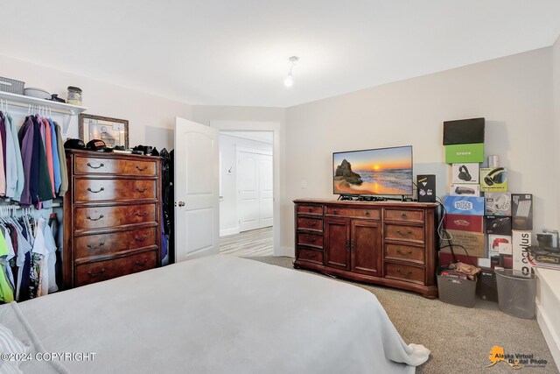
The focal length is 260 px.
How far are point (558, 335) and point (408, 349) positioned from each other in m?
1.12

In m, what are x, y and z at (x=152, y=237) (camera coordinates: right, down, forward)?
(-1.42, 0.57, 2.91)

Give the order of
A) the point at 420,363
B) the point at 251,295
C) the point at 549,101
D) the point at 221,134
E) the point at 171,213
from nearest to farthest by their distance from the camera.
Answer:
the point at 251,295 → the point at 420,363 → the point at 549,101 → the point at 171,213 → the point at 221,134

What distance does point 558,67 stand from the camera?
2.22 metres

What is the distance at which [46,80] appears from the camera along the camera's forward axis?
2.74 m

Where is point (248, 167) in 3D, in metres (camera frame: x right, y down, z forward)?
(-0.84, -0.51, 6.85)

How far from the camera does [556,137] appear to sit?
7.60 ft

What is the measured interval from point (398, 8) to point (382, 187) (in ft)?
5.97

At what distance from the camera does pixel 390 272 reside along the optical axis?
278 centimetres

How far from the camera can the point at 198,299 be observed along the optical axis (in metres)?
1.20

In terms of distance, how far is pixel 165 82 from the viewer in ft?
10.6

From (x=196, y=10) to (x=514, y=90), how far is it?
2.98 metres

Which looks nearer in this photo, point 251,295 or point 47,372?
point 47,372

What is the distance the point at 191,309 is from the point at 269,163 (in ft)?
21.4

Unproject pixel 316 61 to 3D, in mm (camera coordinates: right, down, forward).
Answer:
(374, -1287, 2676)

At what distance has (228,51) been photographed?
2.46 metres

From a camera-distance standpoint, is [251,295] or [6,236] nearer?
[251,295]

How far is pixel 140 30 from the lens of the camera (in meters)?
2.10

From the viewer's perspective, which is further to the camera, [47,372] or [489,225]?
[489,225]

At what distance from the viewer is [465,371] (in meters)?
1.56

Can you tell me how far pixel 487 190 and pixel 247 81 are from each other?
113 inches

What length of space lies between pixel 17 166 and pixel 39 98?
26.9 inches

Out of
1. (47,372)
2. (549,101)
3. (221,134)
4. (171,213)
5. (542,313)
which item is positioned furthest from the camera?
(221,134)
